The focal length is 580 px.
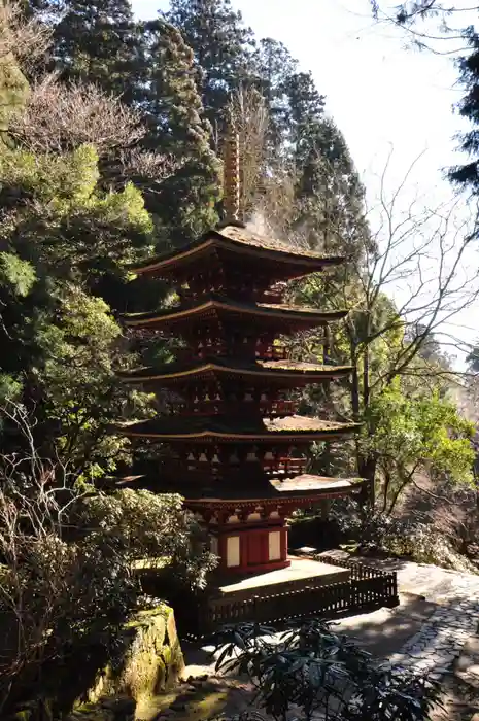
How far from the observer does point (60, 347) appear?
1720 cm

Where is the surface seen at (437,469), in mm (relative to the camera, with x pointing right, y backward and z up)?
(8032, -23609, -4413)

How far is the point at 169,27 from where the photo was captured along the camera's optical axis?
33.6 m

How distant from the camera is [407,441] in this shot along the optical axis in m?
21.9

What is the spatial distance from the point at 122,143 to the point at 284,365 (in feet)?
50.4

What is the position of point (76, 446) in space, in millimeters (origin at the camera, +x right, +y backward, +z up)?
(-5232, -18688, -2765)

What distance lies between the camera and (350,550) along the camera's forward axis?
20953 millimetres

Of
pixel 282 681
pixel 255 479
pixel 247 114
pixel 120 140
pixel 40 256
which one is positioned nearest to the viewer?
pixel 282 681

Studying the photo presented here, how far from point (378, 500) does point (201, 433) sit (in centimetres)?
1869

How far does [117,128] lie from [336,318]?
561 inches

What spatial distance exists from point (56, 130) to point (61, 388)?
9.62 metres

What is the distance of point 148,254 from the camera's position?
78.5 feet

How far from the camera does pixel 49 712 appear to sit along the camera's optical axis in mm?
7887

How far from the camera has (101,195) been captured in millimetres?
25594

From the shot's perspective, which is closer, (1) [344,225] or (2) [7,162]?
(2) [7,162]

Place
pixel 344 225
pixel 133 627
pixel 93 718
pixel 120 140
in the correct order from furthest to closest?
pixel 344 225 → pixel 120 140 → pixel 133 627 → pixel 93 718

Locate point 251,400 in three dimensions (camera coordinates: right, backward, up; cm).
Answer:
(33, -1534, -105)

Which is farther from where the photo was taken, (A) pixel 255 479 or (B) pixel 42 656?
(A) pixel 255 479

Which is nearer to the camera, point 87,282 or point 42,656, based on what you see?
point 42,656

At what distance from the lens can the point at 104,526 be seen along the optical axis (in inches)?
411

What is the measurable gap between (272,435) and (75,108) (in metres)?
14.1

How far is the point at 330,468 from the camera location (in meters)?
25.0

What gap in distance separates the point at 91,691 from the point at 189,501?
517cm
